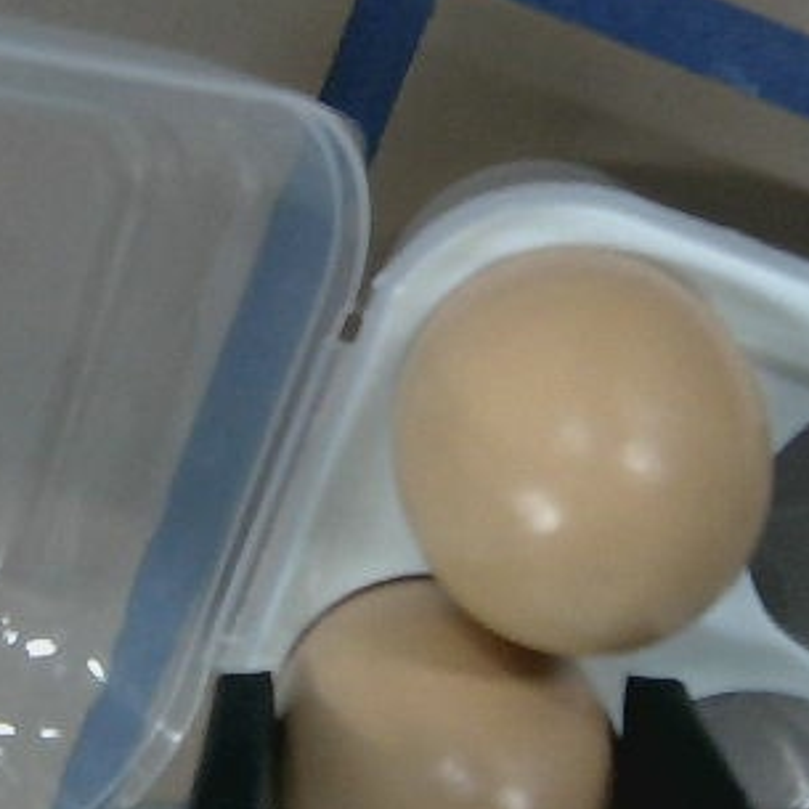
From the middle of the image, which direction, right or left, should a sideways sweep go so that it reaches the border having never met the brown egg at pixel (582, 431)? left
Is the strip of image to the left of the brown egg at pixel (582, 431) narrower than the strip to its right? no
